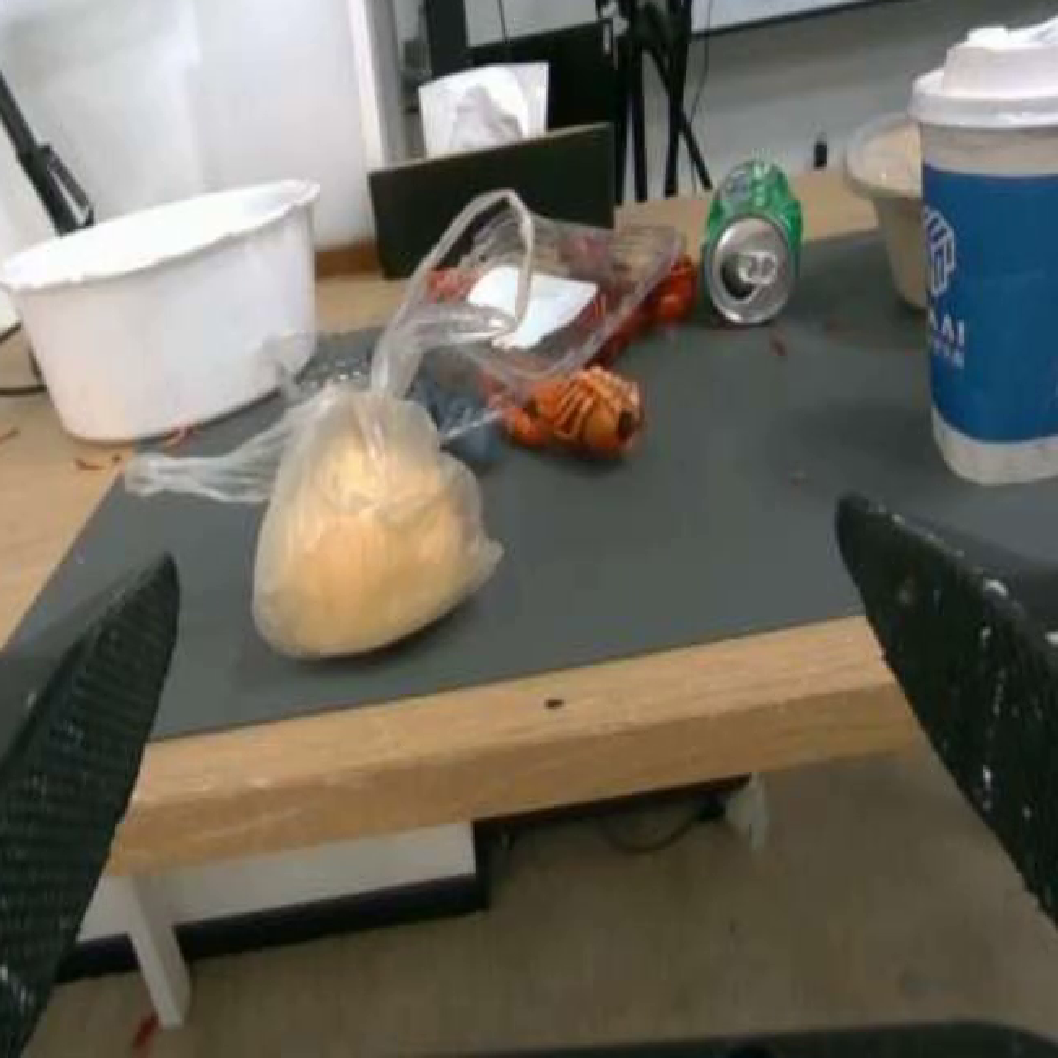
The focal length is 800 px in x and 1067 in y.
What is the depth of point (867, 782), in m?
1.28
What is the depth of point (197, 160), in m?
0.83
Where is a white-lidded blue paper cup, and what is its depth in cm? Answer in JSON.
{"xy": [1045, 236], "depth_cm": 27.9}
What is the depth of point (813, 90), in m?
2.67
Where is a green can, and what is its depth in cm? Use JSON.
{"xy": [748, 241], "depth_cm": 49.2}
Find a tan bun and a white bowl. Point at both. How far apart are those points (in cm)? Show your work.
Tan bun: at (366, 529), depth ≈ 27.5 cm
White bowl: at (168, 303), depth ≈ 48.4 cm
Gap across the image ≈ 16.7 cm
Depth gap = 48.4 - 27.5 = 20.9 cm
Distance = sqrt(gap across the image^2 + depth gap^2) = sqrt(16.7^2 + 20.9^2) = 26.8 cm
